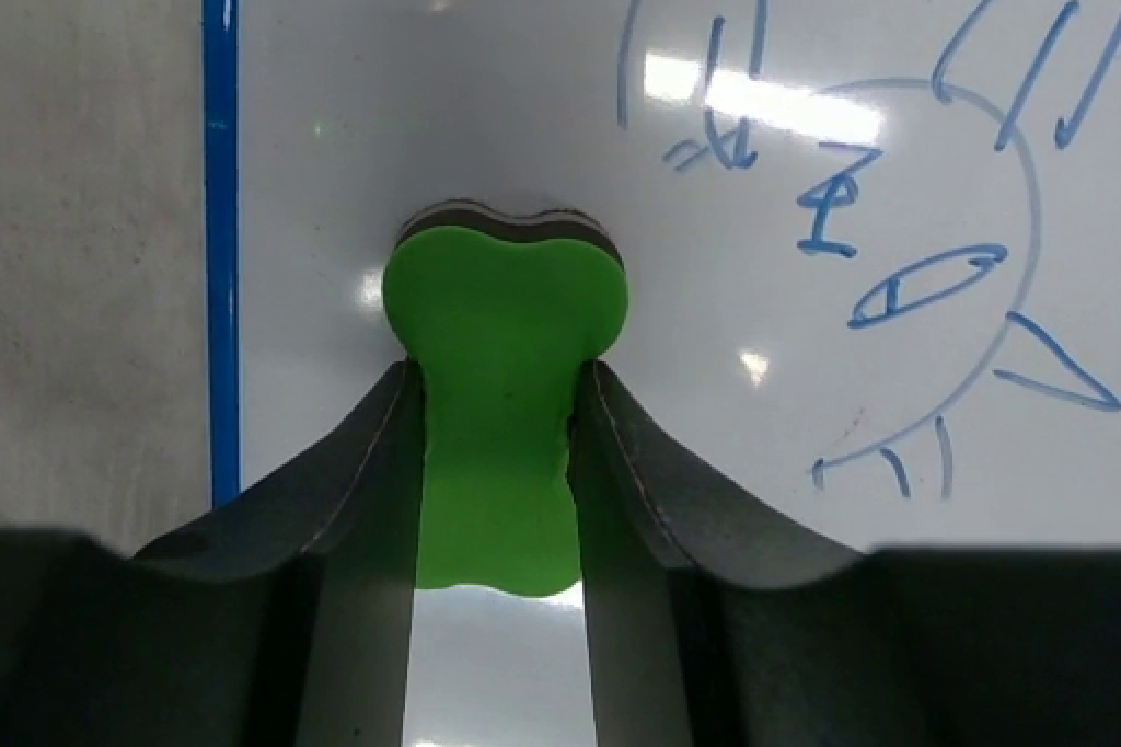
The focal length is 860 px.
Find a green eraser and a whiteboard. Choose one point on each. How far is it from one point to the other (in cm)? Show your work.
Green eraser: pixel (500, 301), depth ≈ 13.8 cm
Whiteboard: pixel (833, 23), depth ≈ 14.7 cm
Difference in the image plane ≈ 7.5 cm
Depth difference = 14.7 - 13.8 = 0.9 cm
Total distance = √(difference in the image plane² + depth difference²) = √(7.5² + 0.9²) = 7.6 cm
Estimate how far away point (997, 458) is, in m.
0.173
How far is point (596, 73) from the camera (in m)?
0.148
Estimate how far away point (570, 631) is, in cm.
19.3
